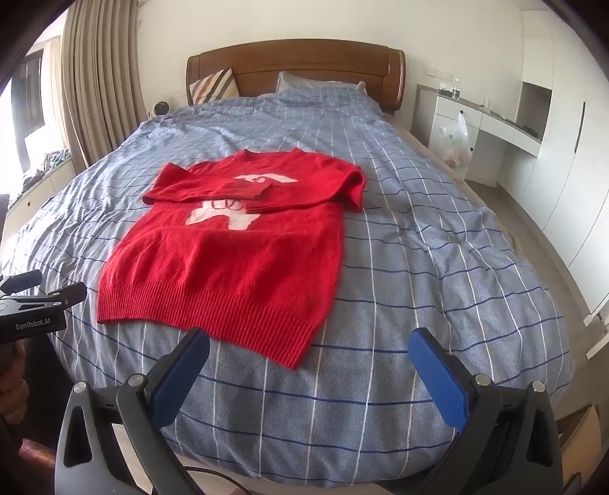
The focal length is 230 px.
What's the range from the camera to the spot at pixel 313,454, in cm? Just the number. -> 16.0
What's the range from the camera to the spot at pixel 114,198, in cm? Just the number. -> 39.4
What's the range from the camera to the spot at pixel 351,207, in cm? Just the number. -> 40.9
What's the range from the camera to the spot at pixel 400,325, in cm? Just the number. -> 24.5
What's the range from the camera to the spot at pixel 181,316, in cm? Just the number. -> 22.2
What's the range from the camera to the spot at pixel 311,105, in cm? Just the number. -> 128.4
